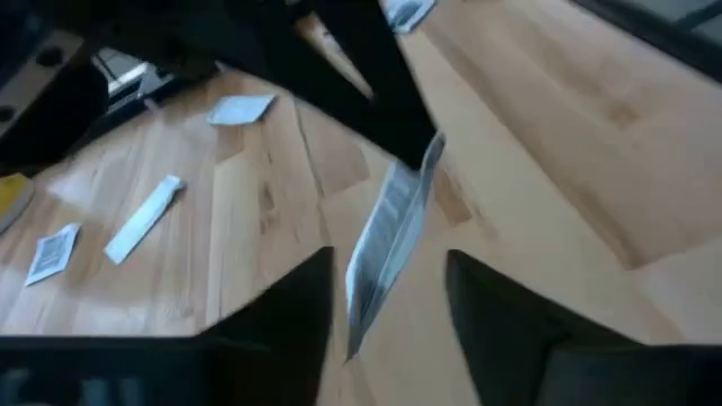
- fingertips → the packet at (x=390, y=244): 25 mm
